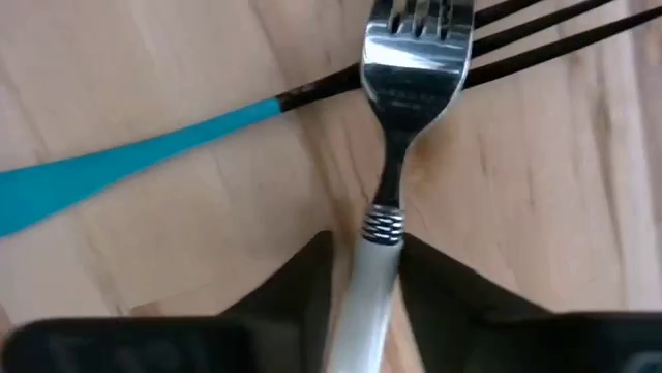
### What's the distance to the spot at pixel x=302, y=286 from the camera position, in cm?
That's 7 centimetres.

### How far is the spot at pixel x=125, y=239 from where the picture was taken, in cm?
The depth is 11 centimetres.

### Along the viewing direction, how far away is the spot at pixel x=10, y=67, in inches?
About 4 inches.

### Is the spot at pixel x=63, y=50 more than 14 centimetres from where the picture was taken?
No

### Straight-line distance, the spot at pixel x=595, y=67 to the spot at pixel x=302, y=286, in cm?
It comes to 10 centimetres.

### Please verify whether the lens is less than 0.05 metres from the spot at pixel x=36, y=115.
No

